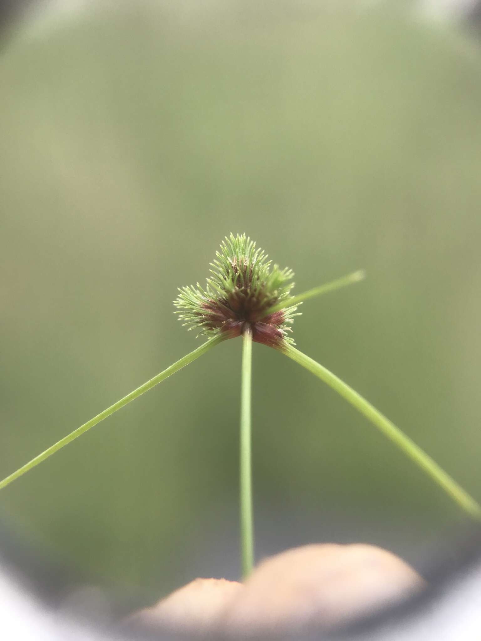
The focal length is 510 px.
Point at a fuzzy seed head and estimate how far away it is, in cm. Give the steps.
Position in the image: (240, 295)
Endpoints: (178, 297), (289, 295)
Size in the image = sqrt((289 - 178)**2 + (297 - 295)**2) = 111 px
Real size ~ 1.1 cm
Depth = focal length * real size / size in the image = 510 * 1.1 / 111 = 5.1 cm
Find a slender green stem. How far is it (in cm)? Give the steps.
Position in the image: (245, 458)
Endpoints: (245, 329), (247, 576)
Size in the image = sqrt((247 - 245)**2 + (576 - 329)**2) = 247 px
Real size ~ 1.9 cm
Depth = focal length * real size / size in the image = 510 * 1.9 / 247 = 3.9 cm
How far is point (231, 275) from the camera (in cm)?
4.8
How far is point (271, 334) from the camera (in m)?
0.049
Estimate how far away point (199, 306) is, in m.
0.049
